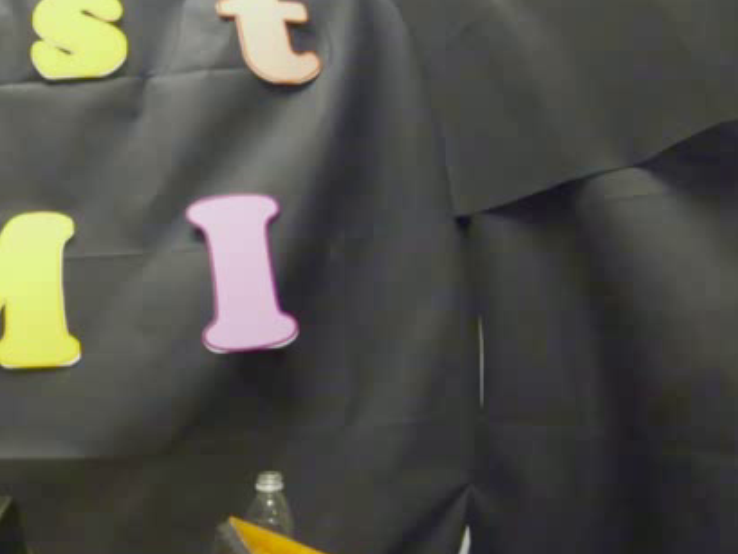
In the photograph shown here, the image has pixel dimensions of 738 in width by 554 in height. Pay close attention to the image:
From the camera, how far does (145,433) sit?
0.863m

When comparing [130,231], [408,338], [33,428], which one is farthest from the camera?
[408,338]

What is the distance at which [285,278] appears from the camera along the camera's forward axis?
1.020 meters

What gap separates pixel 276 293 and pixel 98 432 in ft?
1.339

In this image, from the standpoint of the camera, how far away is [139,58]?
39.77 inches

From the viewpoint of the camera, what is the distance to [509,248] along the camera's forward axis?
3.475 feet

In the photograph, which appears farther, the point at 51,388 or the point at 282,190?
the point at 282,190

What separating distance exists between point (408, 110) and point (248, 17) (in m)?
0.405

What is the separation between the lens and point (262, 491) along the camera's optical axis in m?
0.624

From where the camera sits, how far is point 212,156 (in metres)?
1.022

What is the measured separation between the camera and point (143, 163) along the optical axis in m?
0.962

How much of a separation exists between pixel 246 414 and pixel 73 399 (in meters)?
0.297

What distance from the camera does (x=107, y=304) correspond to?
87.8cm

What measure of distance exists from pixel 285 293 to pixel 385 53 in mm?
682

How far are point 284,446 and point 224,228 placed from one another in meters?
0.443

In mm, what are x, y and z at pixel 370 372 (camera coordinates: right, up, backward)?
(9, -192, -1062)

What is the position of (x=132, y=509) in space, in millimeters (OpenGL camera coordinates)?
(-357, -442, -829)

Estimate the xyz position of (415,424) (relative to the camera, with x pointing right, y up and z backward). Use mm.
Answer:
(105, -300, -1070)

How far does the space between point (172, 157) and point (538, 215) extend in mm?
666

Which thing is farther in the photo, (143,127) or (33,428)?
(143,127)

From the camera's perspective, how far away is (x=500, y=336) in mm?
1078

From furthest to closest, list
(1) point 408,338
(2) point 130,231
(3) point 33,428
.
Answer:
(1) point 408,338
(2) point 130,231
(3) point 33,428
